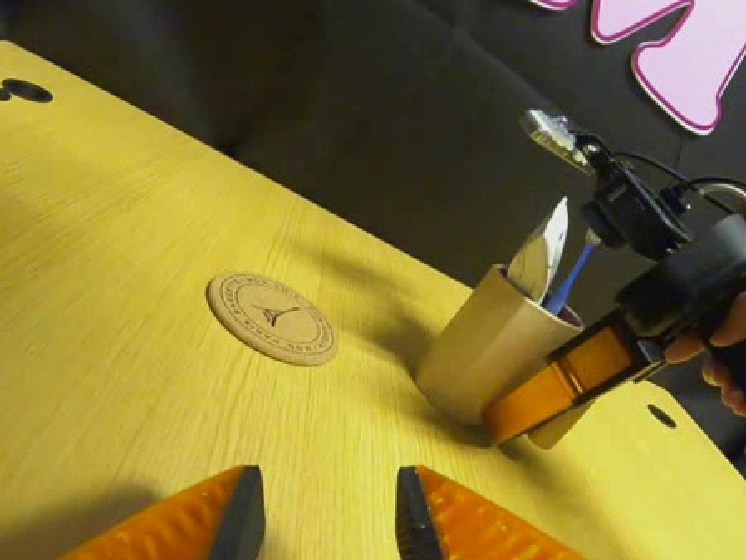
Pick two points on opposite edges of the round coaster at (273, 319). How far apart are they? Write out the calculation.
Actual size ≈ 8.8 cm
Opposite edges: (207, 286), (335, 350)
Size in the image = √((335 - 207)² + (350 - 286)²) = 143 px
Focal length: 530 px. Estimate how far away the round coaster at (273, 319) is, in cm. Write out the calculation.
Depth = focal length × actual size / size in the image = 530 × 8.8 / 143 = 32.6 cm
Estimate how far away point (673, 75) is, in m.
0.483
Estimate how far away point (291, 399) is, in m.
0.248
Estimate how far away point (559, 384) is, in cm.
27.8
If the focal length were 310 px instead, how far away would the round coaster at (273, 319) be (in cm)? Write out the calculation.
Depth = focal length × actual size / size in the image = 310 × 8.8 / 143 = 19.1 cm
